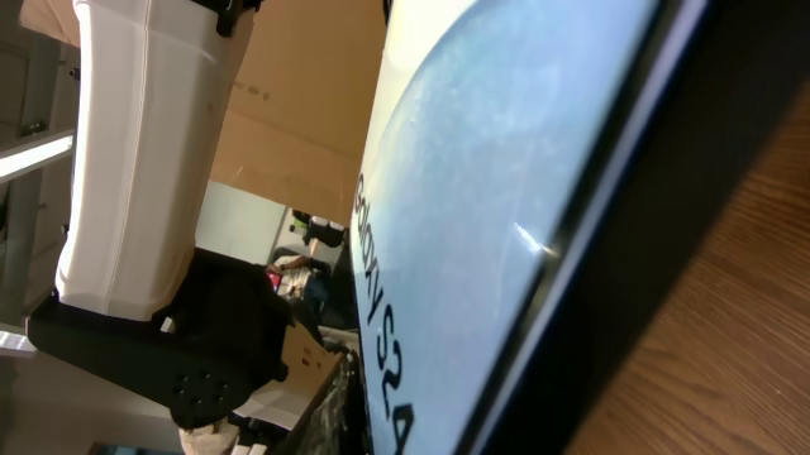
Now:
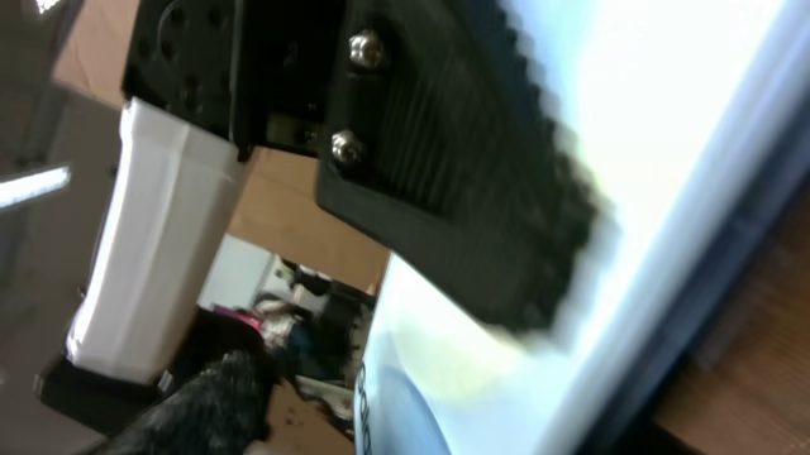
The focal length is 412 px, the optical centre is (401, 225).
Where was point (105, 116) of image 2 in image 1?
hidden
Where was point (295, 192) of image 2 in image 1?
[298, 138]
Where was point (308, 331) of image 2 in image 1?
[324, 283]
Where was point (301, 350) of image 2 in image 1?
[321, 302]
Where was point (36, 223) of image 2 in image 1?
[48, 193]
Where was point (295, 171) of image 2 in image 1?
[294, 114]
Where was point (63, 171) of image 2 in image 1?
[67, 139]
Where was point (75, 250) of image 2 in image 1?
hidden
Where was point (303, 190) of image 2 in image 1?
[306, 135]
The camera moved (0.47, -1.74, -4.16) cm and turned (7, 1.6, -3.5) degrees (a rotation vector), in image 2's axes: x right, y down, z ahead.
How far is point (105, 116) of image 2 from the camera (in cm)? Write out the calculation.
Match in image 1: hidden, so can't triangulate
Estimated depth ≈ 324.7 cm
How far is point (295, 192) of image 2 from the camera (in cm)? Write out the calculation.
Match in image 1: (298, 138)
Lens distortion: small
Corrected for the turn = (298, 138) rotated by (-7, -1.6, 3.5) degrees = (292, 183)
Shift in y = 183 − 192 = -9 px, too small to triangulate
Estimated depth ≈ 93.5 cm
